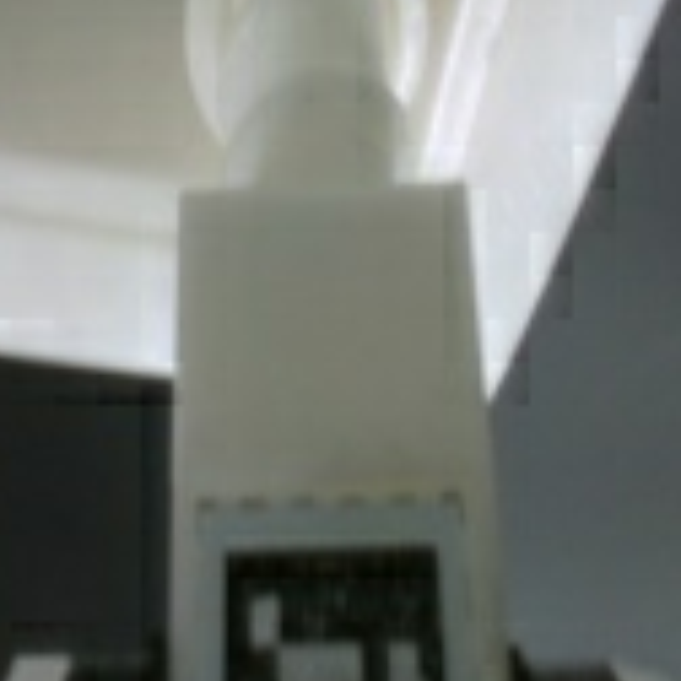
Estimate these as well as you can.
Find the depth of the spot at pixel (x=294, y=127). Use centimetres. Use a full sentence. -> Measured from the camera, the spot at pixel (x=294, y=127) is 8.5 cm away.
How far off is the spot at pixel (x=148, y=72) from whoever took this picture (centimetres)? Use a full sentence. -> The camera is separated from the spot at pixel (x=148, y=72) by 13.3 cm.
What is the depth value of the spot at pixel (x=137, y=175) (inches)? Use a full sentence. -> The spot at pixel (x=137, y=175) lies at roughly 5.0 in from the camera.
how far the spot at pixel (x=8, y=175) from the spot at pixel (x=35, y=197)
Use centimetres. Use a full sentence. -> The actual distance between the spot at pixel (x=8, y=175) and the spot at pixel (x=35, y=197) is close to 0.4 cm.
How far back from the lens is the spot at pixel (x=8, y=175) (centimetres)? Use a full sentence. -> The distance from the camera to the spot at pixel (x=8, y=175) is 12.4 cm.
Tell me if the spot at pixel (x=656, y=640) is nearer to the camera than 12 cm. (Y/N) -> N
